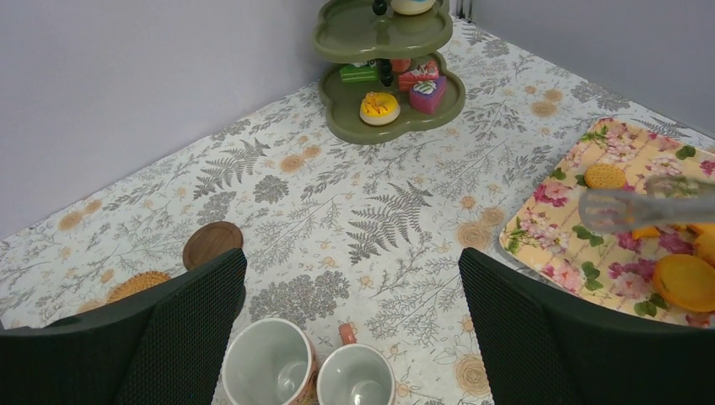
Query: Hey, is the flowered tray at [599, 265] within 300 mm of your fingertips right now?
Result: No.
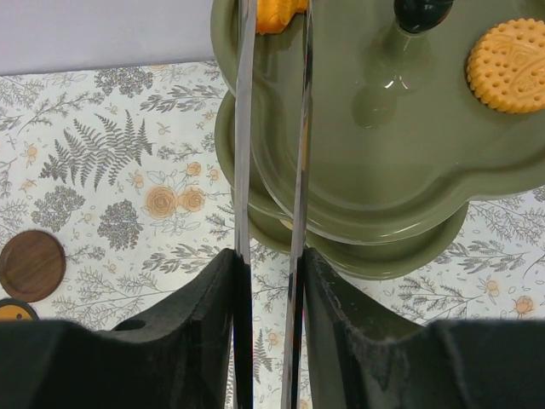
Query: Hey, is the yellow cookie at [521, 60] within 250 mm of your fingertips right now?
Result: Yes.
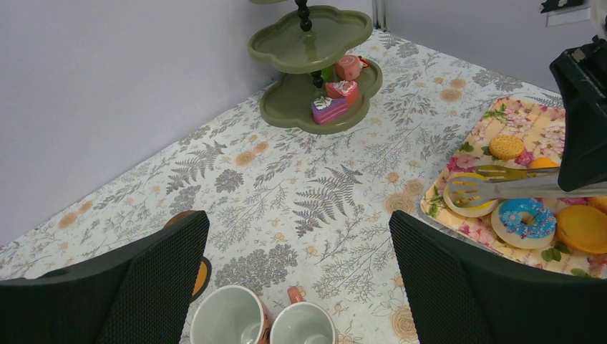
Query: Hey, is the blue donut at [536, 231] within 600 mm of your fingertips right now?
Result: Yes.
